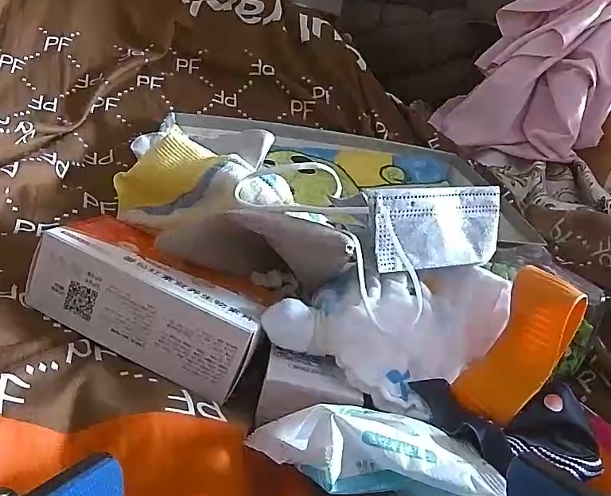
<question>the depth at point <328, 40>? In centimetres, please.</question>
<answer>The depth is 85.1 cm.</answer>
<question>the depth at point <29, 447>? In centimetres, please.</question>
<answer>The depth is 20.9 cm.</answer>
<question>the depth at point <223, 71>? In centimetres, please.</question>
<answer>The depth is 75.3 cm.</answer>
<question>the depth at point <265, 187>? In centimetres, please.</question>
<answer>The depth is 35.2 cm.</answer>
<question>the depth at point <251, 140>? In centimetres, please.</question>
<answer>The depth is 37.5 cm.</answer>
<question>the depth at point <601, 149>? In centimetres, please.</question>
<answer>The depth is 74.0 cm.</answer>
